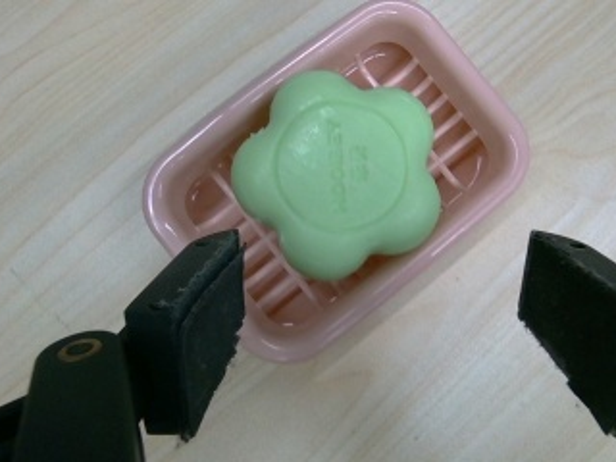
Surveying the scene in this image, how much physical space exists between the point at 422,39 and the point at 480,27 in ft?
0.154

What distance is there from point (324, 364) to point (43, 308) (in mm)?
114

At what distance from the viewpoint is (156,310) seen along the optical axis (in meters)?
0.068

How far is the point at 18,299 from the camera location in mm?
177

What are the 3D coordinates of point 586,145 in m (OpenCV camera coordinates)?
(0.120, -0.037, 0.169)

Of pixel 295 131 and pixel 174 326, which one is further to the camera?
pixel 295 131

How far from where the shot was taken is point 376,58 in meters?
0.157

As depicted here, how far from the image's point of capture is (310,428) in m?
0.167

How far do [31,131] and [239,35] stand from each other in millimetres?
93

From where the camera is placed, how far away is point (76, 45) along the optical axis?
181mm

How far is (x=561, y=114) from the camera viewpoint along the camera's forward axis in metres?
0.170

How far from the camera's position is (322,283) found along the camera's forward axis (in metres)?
0.155

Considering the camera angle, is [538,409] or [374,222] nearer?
[374,222]

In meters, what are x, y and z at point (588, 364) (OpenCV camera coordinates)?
(0.052, 0.025, 0.073)

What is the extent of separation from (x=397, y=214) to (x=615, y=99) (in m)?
0.129

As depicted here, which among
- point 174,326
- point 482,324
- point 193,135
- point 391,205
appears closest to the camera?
point 174,326

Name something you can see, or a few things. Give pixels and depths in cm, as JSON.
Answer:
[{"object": "pink soap dish", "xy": [181, 174], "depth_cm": 14.8}, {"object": "green flower-shaped soap", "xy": [337, 172], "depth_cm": 12.1}]

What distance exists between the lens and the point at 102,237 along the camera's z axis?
0.578 ft
